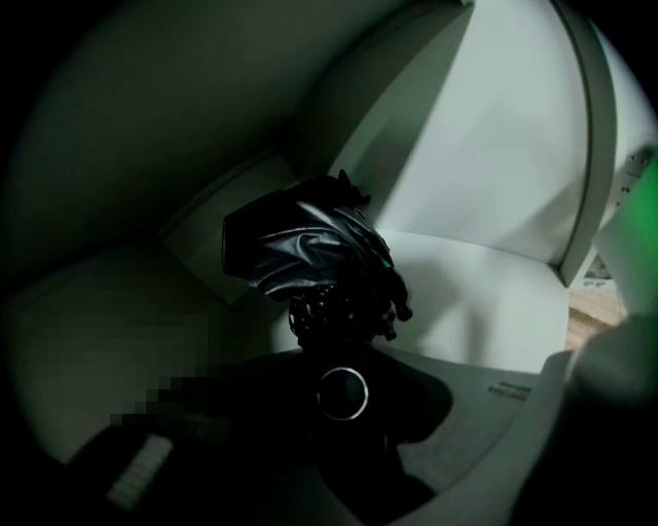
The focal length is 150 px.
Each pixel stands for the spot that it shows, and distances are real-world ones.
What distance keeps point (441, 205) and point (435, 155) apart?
0.158ft

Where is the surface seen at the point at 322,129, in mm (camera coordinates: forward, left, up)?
(165, 12, 176)

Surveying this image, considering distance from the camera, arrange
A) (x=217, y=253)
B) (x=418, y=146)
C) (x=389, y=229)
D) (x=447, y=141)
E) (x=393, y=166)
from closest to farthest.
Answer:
(x=447, y=141)
(x=418, y=146)
(x=393, y=166)
(x=389, y=229)
(x=217, y=253)

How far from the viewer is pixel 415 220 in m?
0.162

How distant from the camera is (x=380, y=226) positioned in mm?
211

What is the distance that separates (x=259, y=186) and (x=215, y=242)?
0.440 ft

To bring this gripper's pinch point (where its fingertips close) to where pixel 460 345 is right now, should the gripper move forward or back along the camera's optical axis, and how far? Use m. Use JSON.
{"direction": "back", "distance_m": 0.039}

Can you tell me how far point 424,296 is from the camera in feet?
0.360

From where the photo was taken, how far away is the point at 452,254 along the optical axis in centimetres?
12.3

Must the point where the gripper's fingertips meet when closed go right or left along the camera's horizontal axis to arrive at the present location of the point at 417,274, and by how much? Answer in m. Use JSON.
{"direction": "right", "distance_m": 0.069}

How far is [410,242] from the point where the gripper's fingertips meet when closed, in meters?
0.124

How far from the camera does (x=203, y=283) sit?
9.54 inches

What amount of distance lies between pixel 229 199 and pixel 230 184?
29mm

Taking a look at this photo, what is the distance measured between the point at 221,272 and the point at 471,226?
37.1 cm

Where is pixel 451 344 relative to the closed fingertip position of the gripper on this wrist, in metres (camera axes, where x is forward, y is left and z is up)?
(-0.035, -0.066, 0.004)

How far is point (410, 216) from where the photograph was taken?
0.540 ft

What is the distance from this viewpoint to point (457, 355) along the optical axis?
6.8 cm

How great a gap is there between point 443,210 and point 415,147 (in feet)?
0.212

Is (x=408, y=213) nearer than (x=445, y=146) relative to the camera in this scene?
No

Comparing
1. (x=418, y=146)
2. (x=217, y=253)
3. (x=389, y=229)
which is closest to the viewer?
(x=418, y=146)

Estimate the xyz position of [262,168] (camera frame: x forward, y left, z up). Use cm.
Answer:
(25.5, 13.2, 18.3)

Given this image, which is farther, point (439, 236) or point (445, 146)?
point (439, 236)

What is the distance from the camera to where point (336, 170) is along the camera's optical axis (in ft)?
0.663

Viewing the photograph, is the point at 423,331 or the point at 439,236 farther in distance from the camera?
the point at 439,236

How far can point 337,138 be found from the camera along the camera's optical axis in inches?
6.31

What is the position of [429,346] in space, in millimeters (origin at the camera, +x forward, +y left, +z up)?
(82, -62, -52)

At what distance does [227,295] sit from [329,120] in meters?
0.331
